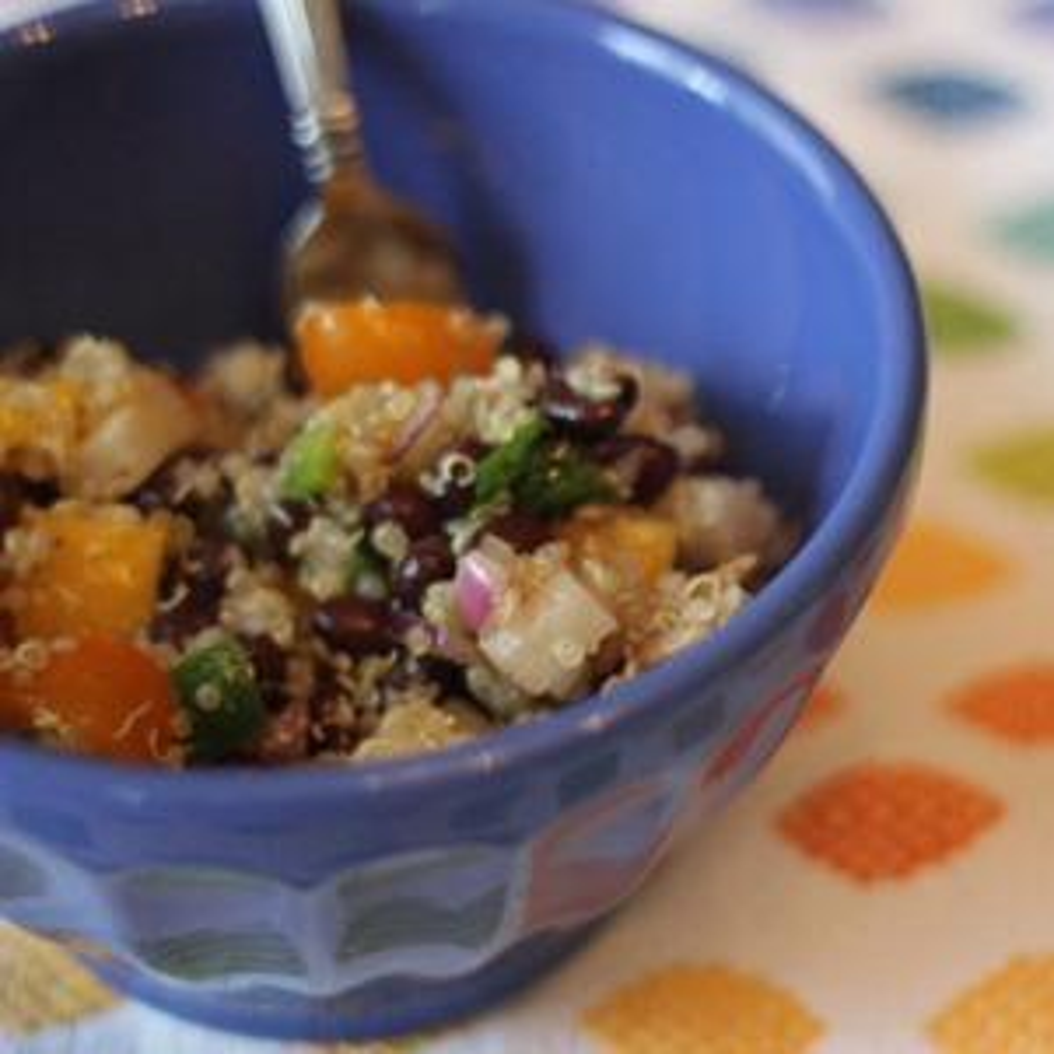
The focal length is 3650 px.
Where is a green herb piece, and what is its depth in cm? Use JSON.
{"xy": [541, 474], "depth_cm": 39.8}
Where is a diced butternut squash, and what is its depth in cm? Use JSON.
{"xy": [393, 344], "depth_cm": 42.4}
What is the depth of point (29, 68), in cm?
42.5
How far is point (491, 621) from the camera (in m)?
0.384
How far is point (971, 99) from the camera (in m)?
0.516
